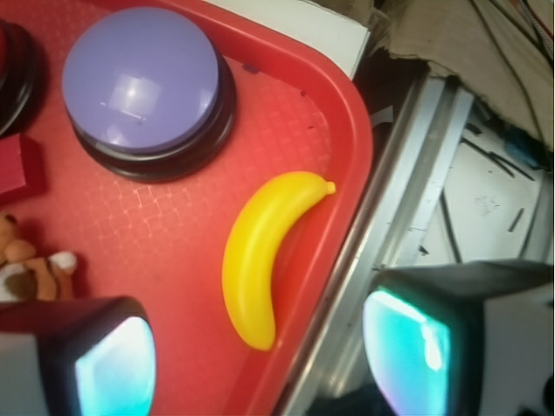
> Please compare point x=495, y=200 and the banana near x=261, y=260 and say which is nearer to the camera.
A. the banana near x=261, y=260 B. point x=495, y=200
A
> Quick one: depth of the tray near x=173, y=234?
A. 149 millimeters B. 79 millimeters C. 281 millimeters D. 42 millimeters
A
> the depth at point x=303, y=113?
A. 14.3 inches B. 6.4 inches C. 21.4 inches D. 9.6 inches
B
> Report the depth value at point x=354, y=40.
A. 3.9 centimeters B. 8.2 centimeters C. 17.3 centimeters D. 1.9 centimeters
C
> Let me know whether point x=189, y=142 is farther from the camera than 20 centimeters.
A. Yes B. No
B
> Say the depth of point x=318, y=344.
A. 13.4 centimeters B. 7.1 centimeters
A
